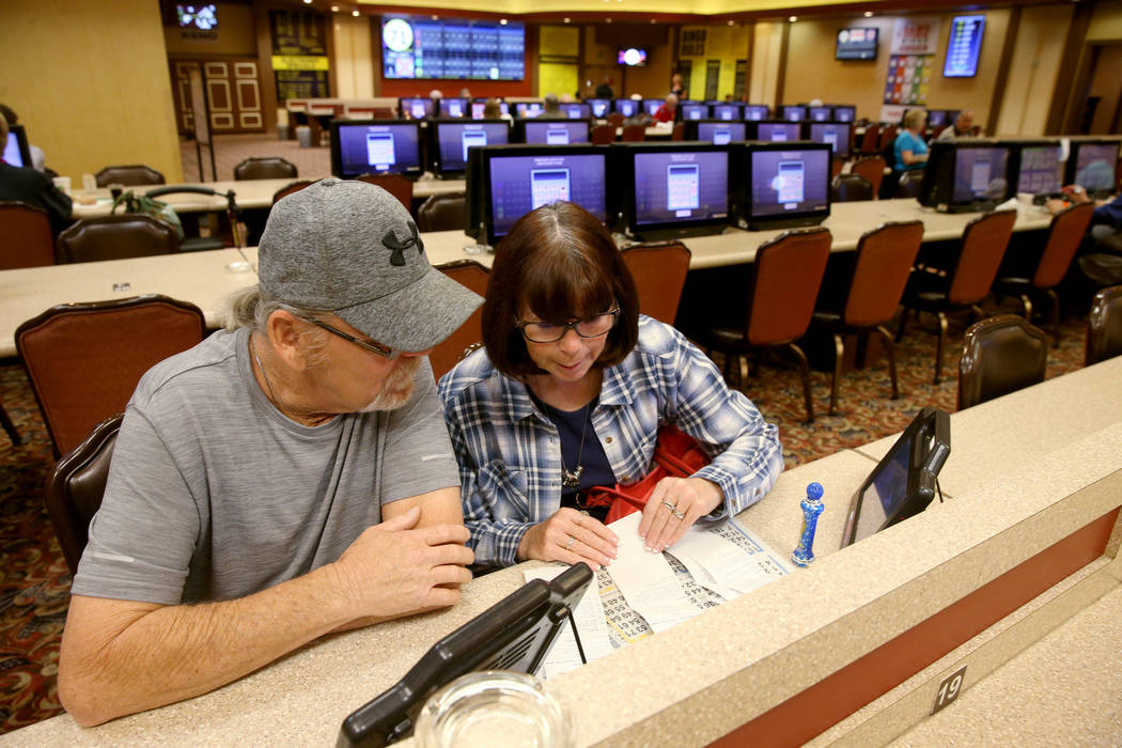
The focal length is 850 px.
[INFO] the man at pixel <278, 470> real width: 436 mm
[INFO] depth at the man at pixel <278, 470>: 1042 mm
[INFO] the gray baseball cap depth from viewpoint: 936 mm
